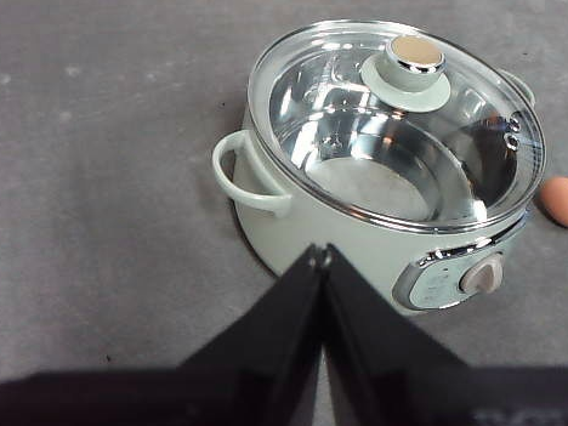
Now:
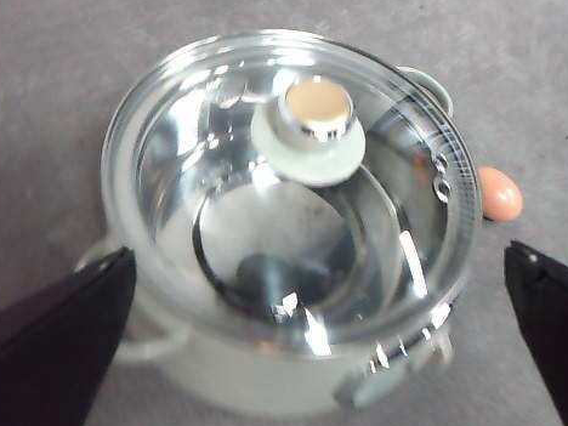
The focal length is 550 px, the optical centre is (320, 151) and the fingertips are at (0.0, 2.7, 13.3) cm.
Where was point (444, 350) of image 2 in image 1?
[495, 272]
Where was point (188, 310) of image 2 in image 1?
[296, 175]
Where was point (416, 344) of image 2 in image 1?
[471, 251]
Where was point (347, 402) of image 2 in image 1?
[406, 301]
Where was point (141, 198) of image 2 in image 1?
[273, 116]
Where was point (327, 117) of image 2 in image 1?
[422, 62]
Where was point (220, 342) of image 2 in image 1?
[317, 200]
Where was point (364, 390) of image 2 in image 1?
[421, 286]
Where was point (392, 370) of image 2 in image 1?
[446, 271]
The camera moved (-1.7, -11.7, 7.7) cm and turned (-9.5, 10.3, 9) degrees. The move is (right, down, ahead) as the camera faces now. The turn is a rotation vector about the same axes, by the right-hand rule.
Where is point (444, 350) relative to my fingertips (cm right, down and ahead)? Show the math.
In image 1: (495, 272)
Lens distortion: small
With the camera's turn undone = (495, 272) rotated by (9.5, -10.3, -9) degrees = (398, 157)
Shift in y = 157 − 350 = -193 px
Pixels from centre = 157 − 151 = 6 px
Depth = (focal length × move down − pixels from centre × move ahead) ÷ shift = (550 × (-11.7) − 6 × 7.7) ÷ (-193) = (-6435 − 46.2) ÷ (-193) = -6481.2 ÷ (-193) = 33.6 cm
Right of the camera = (x − centre x) × depth ÷ focal length = (444 − 320) × 33.6 ÷ 550 = 7.6 cm
Down from the camera = (y − centre y) × depth ÷ focal length = (350 − 151) × 33.6 ÷ 550 = 12.2 cm
From the fingertips = (right, down, depth) − fingertips = (7.6, 12.2, 33.6) − (0.0, 2.7, 13.3) = (7.6, 9.5, 20.3) cm
Between the fingers? no
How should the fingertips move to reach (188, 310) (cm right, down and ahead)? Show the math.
In image 1: (296, 175)
Lens distortion: small
With the camera's turn undone = (296, 175) rotated by (9.5, -10.3, -9) degrees = (192, 95)
Shift in y = 95 − 310 = -215 px
Pixels from centre = 95 − 151 = -56 px
Depth = (focal length × move down − pixels from centre × move ahead) ÷ shift = (550 × (-11.7) − (-56) × 7.7) ÷ (-215) = (-6435 − (-431.2)) ÷ (-215) = -6003.8 ÷ (-215) = 27.9 cm
Right of the camera = (x − centre x) × depth ÷ focal length = (188 − 320) × 27.9 ÷ 550 = -6.7 cm
Down from the camera = (y − centre y) × depth ÷ focal length = (310 − 151) × 27.9 ÷ 550 = 8.1 cm
From the fingertips = (right, down, depth) − fingertips = (-6.7, 8.1, 27.9) − (0.0, 2.7, 13.3) = (-6.7, 5.4, 14.6) cm
Between the fingers? no
